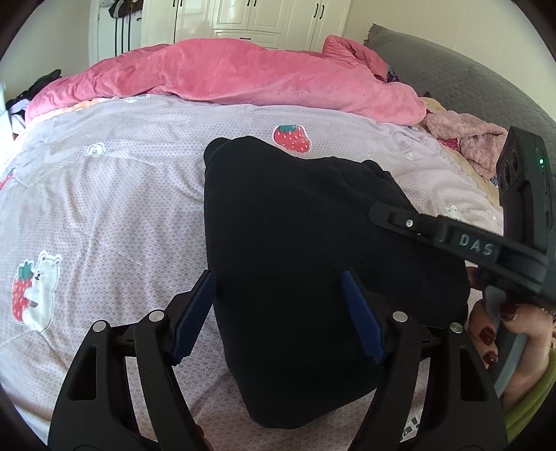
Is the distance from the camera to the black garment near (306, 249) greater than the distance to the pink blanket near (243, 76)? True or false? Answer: false
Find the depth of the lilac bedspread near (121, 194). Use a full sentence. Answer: The range from the camera to the lilac bedspread near (121, 194) is 192 mm.
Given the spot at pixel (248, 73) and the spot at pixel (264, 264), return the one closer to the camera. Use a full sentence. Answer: In the comparison between the spot at pixel (248, 73) and the spot at pixel (264, 264), the closer to the camera is the spot at pixel (264, 264).
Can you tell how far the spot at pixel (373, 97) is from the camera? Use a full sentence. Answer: Along the camera's viewing axis, the spot at pixel (373, 97) is 425 mm out.
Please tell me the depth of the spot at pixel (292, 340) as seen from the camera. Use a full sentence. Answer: The spot at pixel (292, 340) has a depth from the camera of 101 mm.
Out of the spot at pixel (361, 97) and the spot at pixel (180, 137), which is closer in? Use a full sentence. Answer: Of the two, the spot at pixel (361, 97) and the spot at pixel (180, 137), the one nearest the camera is the spot at pixel (180, 137).
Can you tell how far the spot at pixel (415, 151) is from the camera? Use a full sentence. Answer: From the look of it, the spot at pixel (415, 151) is 416 mm from the camera.
